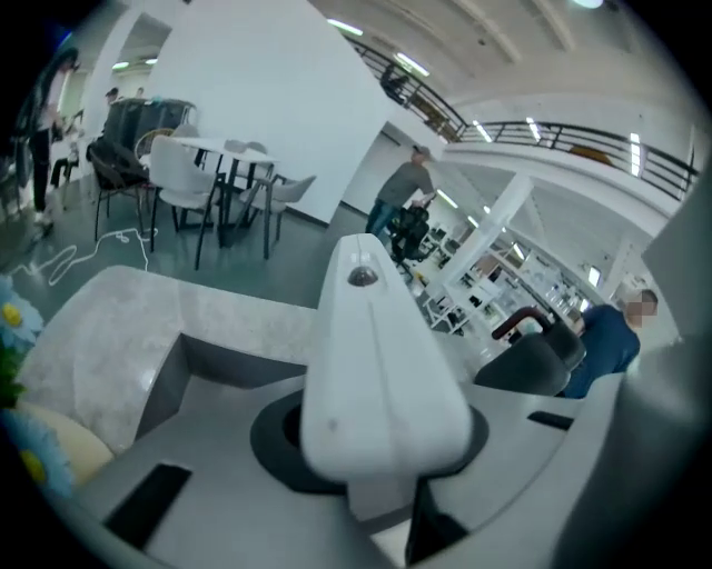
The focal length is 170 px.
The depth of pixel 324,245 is 2.2 metres.
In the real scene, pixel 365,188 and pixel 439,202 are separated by 3.2 metres, point to point.
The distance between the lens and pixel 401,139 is 3.4 metres.
